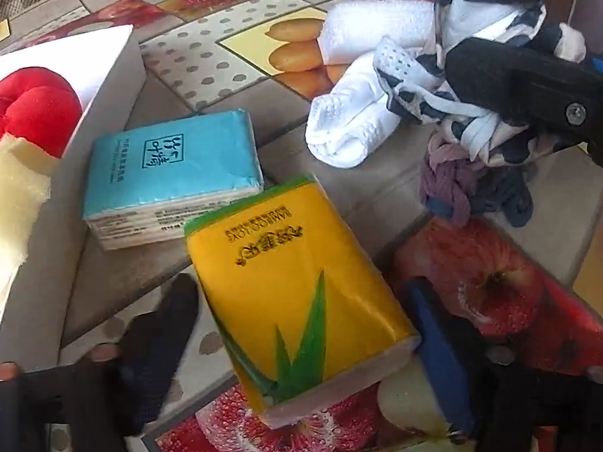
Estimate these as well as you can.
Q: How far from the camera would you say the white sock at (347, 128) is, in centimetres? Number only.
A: 15.5
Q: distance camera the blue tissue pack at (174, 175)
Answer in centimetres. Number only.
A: 13.5
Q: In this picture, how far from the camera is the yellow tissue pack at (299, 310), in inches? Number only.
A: 3.8
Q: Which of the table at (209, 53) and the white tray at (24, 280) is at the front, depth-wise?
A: white tray
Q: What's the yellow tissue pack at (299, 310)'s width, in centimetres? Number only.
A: 4.8
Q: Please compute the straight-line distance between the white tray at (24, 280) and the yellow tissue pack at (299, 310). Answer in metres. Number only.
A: 0.092
